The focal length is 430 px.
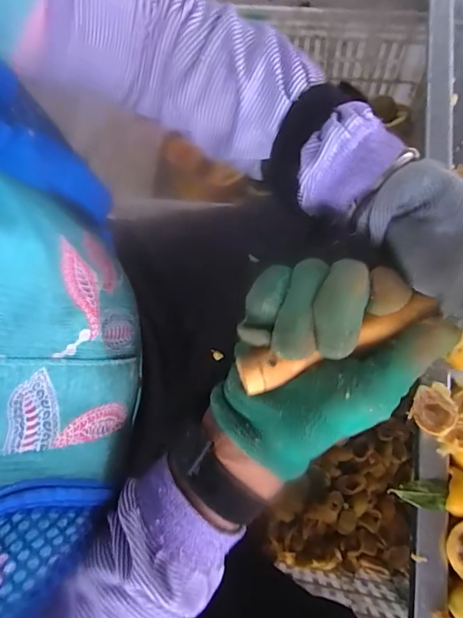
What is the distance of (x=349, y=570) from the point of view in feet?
1.908

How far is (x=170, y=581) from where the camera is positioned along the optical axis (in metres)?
0.213

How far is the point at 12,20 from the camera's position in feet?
0.647

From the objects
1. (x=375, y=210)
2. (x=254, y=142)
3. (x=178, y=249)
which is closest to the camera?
(x=375, y=210)

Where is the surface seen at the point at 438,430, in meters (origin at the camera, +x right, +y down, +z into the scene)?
(0.141, 0.082, 0.275)

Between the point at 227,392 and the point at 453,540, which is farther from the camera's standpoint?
the point at 453,540

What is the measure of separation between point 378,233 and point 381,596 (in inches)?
20.25

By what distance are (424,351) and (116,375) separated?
17.1 centimetres

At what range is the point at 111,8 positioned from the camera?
24.4cm

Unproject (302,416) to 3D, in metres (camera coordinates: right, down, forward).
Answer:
(0.034, 0.051, 0.198)

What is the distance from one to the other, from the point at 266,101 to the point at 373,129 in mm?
62

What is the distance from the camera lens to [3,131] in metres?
0.175

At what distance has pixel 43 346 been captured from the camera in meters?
0.220

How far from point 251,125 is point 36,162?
0.122m

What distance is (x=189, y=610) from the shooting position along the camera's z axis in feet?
0.736

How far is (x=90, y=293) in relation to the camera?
23.8 centimetres

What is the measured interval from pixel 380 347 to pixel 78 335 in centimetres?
15.6

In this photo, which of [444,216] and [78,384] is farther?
[78,384]

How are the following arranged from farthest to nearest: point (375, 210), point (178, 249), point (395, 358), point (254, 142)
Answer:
point (178, 249), point (254, 142), point (375, 210), point (395, 358)

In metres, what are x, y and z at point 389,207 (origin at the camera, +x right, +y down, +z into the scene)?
(0.084, -0.053, 0.222)

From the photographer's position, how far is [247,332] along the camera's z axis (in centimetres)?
21.0

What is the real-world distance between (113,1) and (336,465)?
1.949ft
